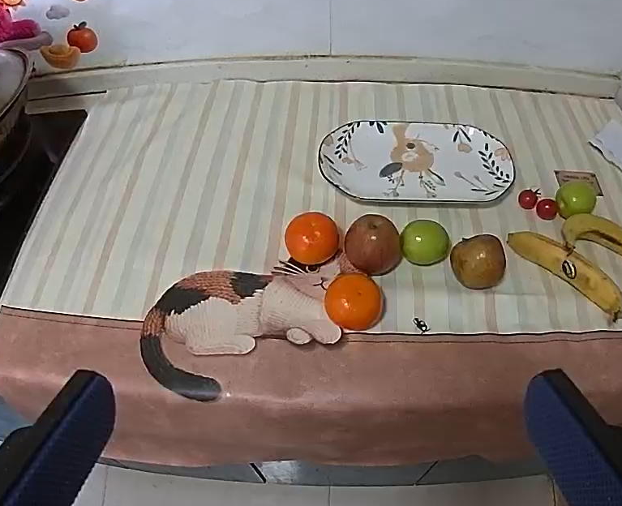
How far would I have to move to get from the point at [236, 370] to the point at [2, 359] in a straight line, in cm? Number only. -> 31
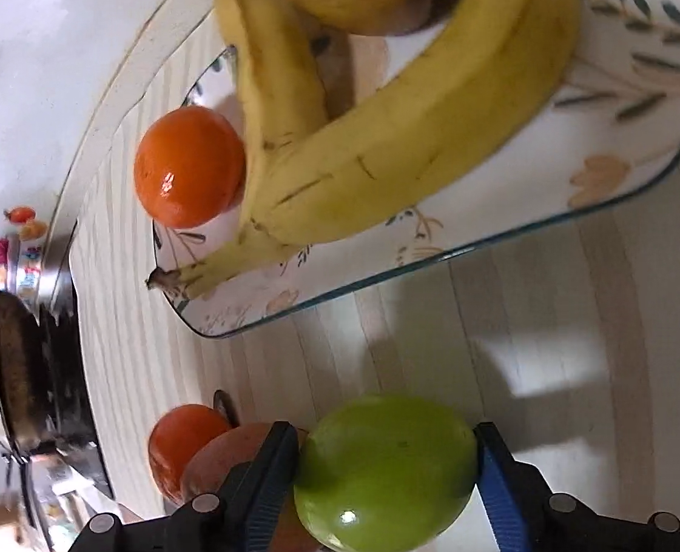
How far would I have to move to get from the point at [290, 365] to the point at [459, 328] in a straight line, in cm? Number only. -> 9
